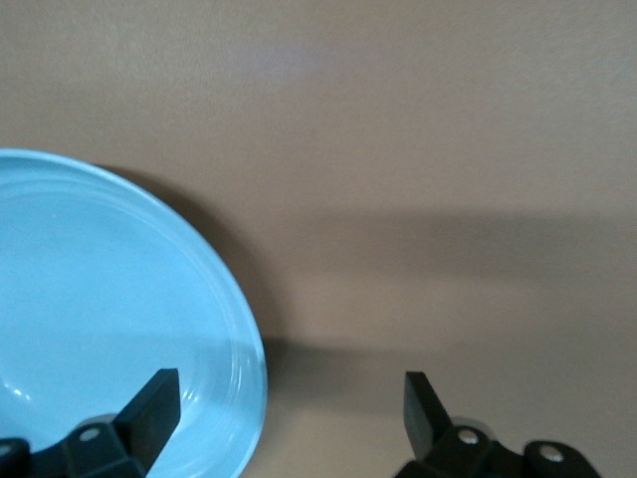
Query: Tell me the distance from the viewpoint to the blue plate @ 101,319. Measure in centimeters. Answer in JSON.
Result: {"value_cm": 18.7}
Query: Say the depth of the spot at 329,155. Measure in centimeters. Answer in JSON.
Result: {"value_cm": 16.6}
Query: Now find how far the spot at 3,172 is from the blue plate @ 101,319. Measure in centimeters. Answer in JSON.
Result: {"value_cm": 7.7}
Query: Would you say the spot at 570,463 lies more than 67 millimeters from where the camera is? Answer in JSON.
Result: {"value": true}
